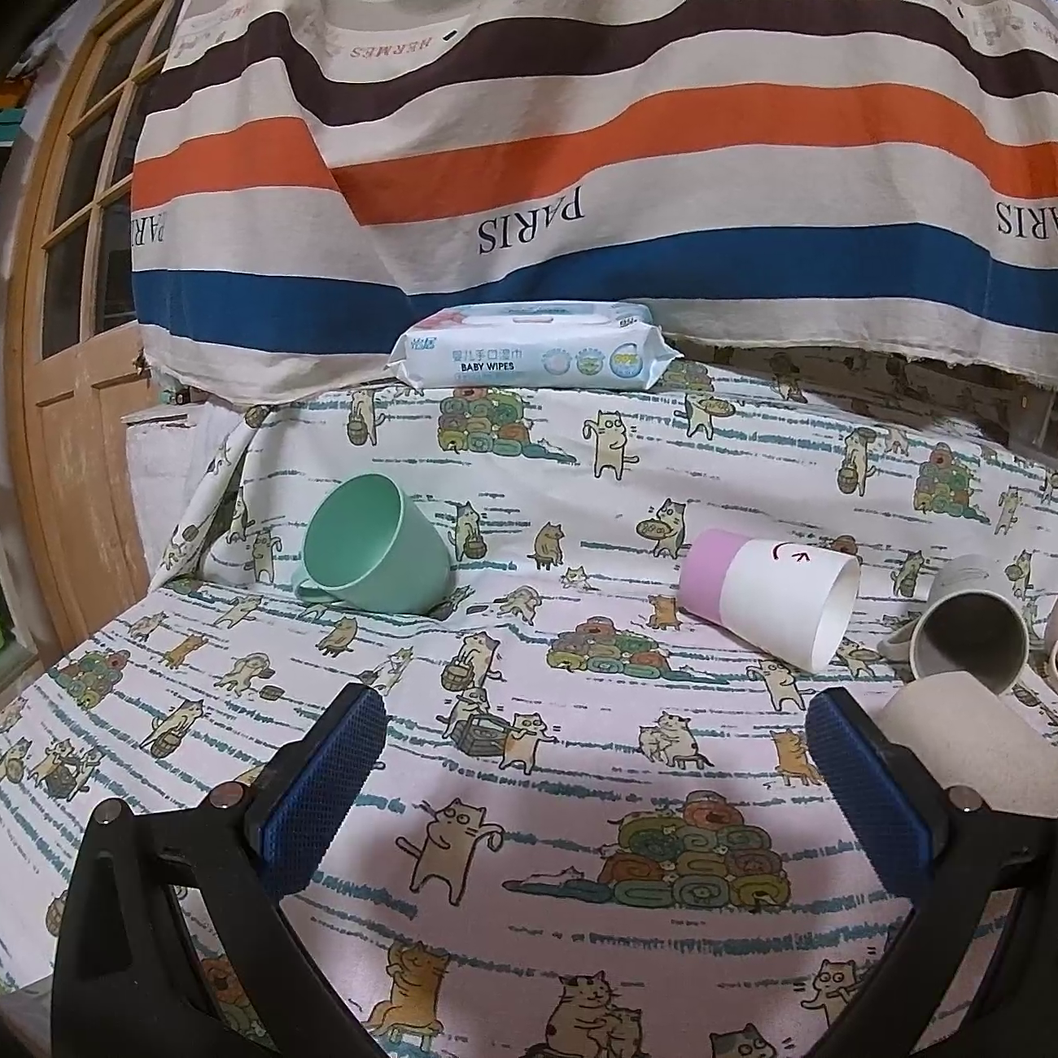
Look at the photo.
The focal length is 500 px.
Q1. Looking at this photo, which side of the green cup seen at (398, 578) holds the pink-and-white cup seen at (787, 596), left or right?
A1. right

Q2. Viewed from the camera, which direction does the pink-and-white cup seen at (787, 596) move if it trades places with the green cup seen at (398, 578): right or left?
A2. left

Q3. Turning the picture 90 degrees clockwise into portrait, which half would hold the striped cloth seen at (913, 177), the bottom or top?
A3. bottom

